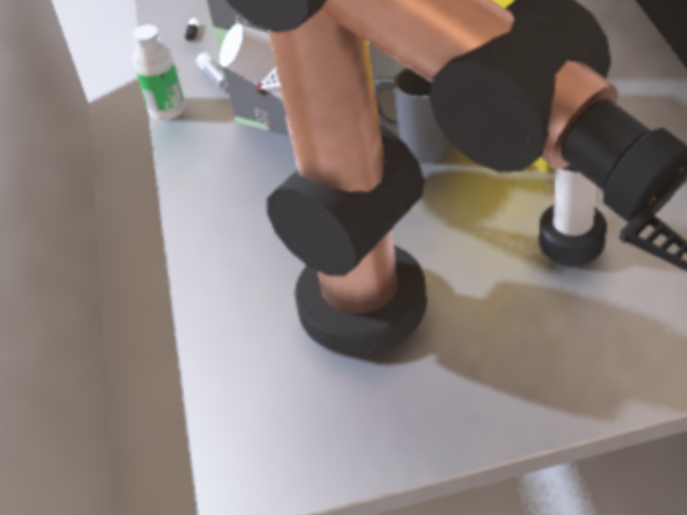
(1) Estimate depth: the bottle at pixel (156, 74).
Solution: Roughly 1.37 metres.
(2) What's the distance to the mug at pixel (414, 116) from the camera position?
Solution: That's 1.26 metres.
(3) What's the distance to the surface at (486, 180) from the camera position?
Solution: It's 1.27 metres away.
